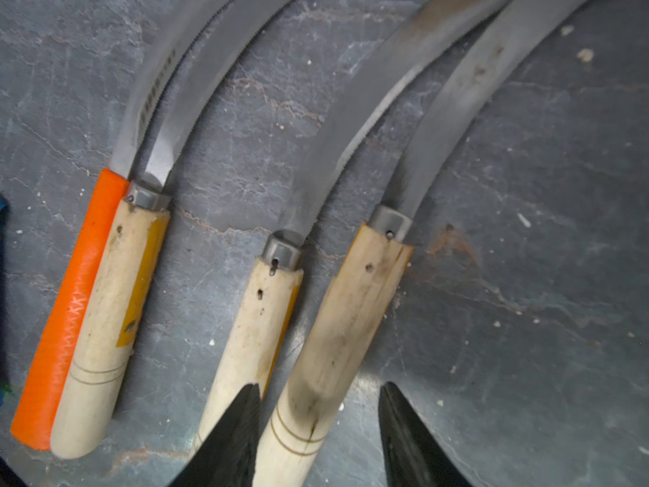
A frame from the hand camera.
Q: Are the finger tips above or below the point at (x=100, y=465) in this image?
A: above
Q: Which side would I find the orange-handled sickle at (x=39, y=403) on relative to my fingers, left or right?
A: left
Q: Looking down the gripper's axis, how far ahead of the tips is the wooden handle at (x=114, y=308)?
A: roughly 0.036 meters
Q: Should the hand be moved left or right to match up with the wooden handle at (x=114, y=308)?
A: left
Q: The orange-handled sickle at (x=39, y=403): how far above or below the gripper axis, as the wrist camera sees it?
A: down 0.045 meters
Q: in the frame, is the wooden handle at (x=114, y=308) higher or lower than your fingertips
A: higher
